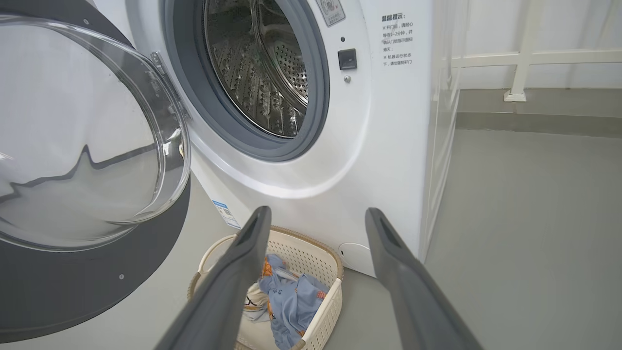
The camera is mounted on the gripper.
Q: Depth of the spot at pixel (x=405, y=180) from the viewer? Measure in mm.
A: 318mm.
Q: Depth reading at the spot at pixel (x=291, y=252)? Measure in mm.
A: 556mm.
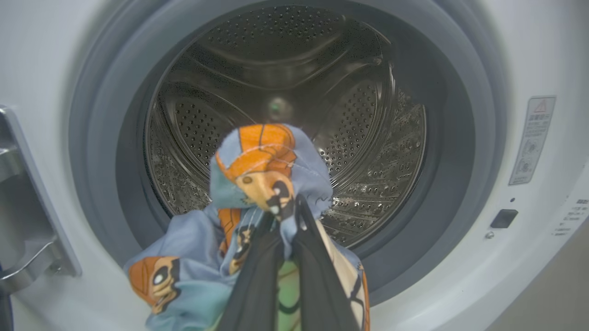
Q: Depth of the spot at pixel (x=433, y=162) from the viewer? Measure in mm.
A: 217mm.
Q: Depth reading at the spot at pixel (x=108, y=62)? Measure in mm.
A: 104mm.
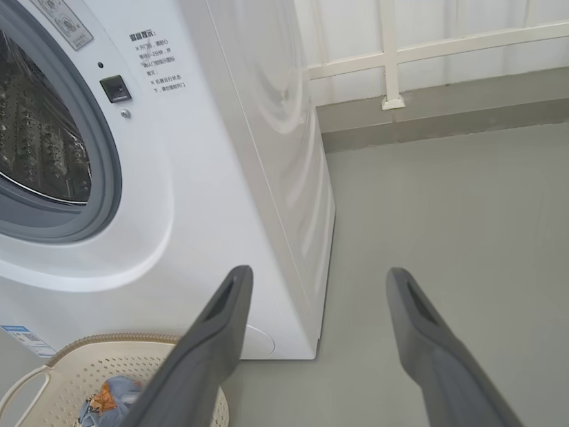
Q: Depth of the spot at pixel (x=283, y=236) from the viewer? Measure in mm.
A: 416mm.
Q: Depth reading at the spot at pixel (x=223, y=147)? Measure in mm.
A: 314mm.
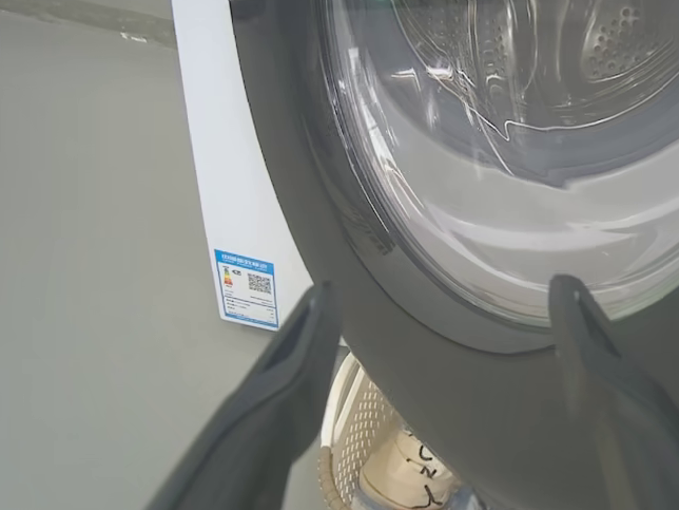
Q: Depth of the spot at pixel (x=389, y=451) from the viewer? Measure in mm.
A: 508mm.
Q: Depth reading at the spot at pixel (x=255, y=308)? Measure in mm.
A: 642mm.
